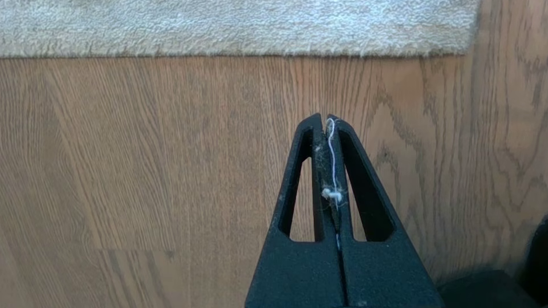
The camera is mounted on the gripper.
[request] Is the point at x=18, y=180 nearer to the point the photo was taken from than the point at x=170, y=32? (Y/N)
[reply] N
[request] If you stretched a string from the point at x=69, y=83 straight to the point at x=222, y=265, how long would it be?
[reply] roughly 0.320 m
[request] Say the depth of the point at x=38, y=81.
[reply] roughly 0.466 m
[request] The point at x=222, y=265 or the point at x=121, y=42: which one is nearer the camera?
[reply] the point at x=121, y=42
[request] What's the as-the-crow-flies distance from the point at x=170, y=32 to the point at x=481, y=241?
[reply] roughly 0.489 m
